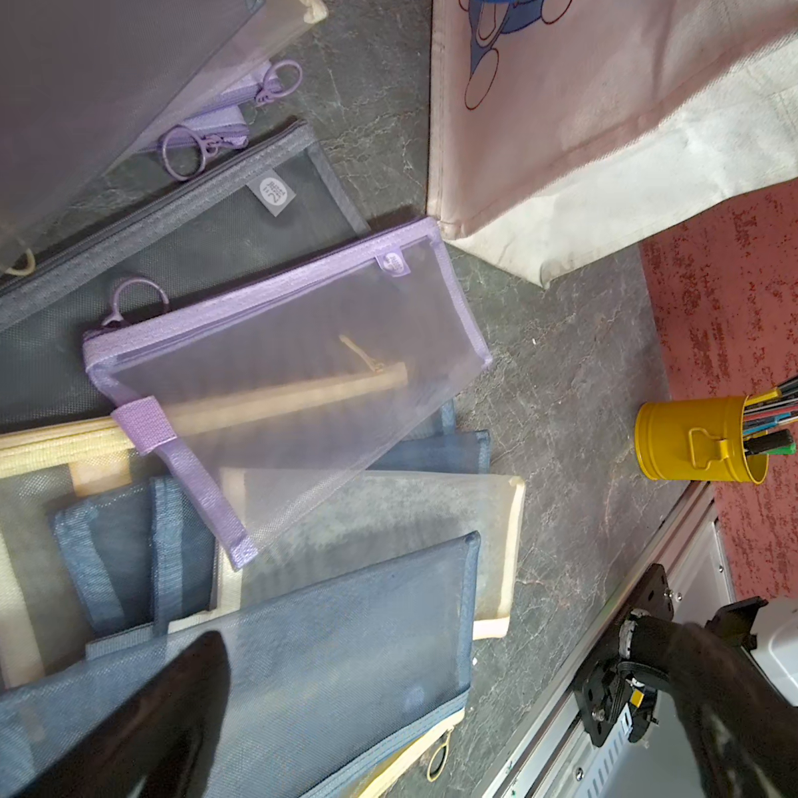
Q: lateral offset of the bag at column 609, row 118 from the end effector's fingertips. I need it in cm.

Right 8.8 cm

Say the depth of the bag at column 609, row 118. I need it in cm.

25.0 cm

Tell me the up/down offset of the bag at column 609, row 118 relative to the end effector's line of sight in the wrist image. I need it in cm.

Up 10.5 cm

